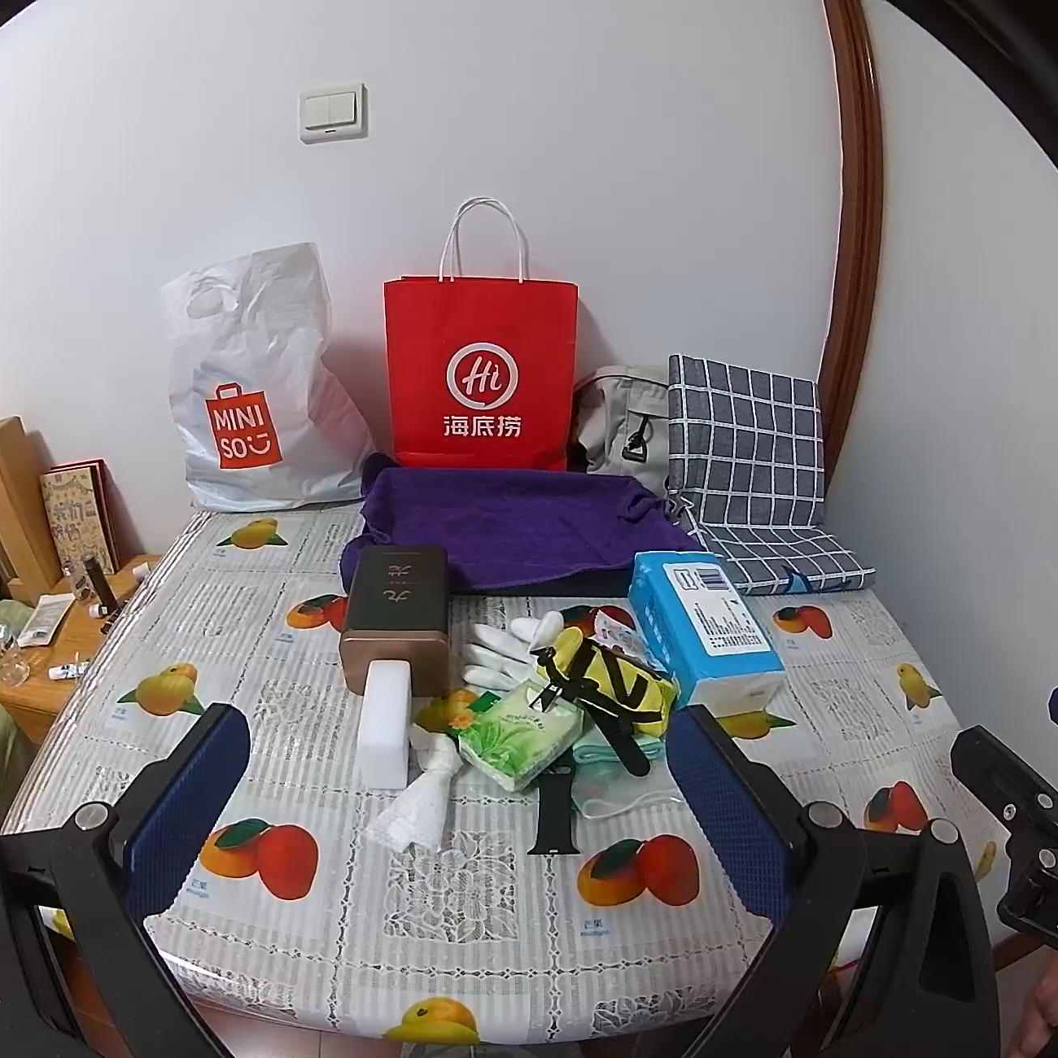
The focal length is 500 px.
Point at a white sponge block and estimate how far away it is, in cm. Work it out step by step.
Position in the image: (386, 721)
Edges: (359, 723), (410, 726)
Apparent span = √((410 − 359)² + (726 − 723)²) = 51 px
True span ≈ 3.3 cm
Distance = focal length × true span ÷ apparent span = 500 × 3.3 ÷ 51 = 32.4 cm
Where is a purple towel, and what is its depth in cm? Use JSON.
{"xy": [517, 530], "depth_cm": 57.4}
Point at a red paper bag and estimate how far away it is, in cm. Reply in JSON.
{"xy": [480, 375], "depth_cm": 57.2}
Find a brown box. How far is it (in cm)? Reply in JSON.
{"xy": [396, 615], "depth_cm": 37.1}
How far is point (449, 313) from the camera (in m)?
0.529
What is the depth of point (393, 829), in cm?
28.8
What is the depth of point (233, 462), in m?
0.546
